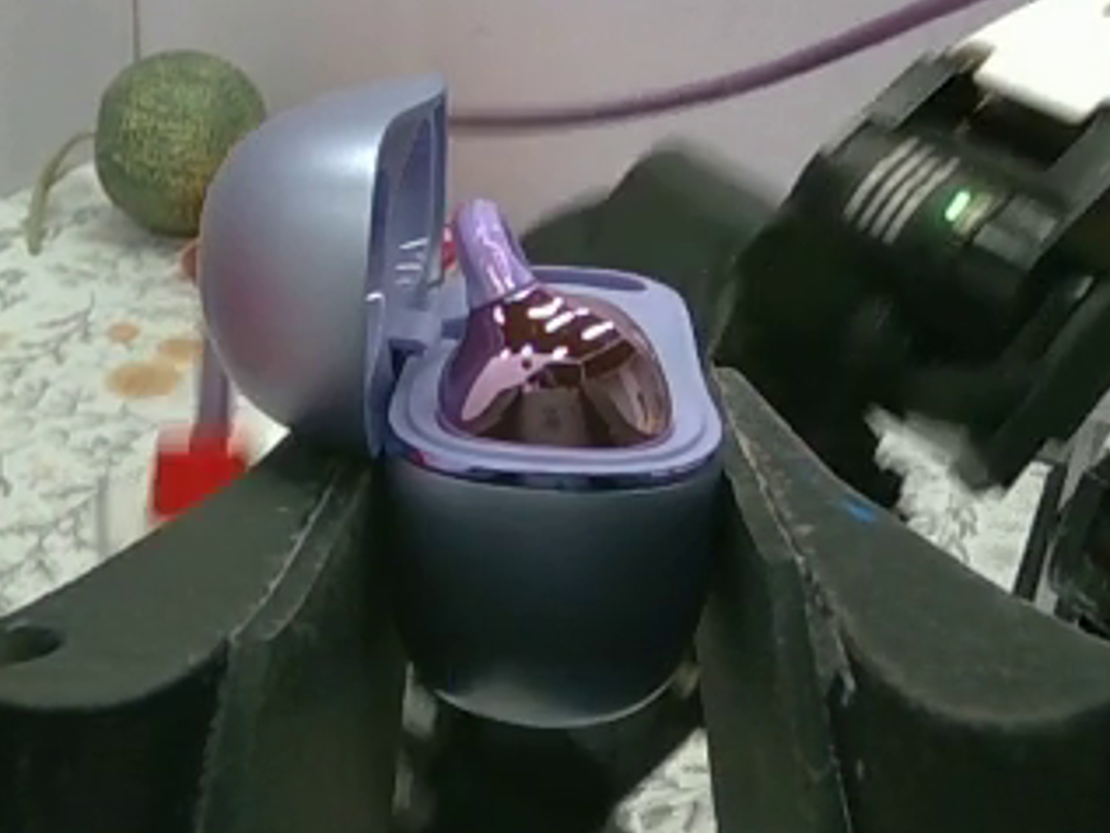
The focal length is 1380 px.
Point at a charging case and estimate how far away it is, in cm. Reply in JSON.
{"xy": [551, 565], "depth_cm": 10.0}
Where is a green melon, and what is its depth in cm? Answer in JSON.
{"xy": [180, 110], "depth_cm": 87.7}
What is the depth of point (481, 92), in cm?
95.3
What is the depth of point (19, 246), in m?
0.896
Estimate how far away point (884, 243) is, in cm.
31.1
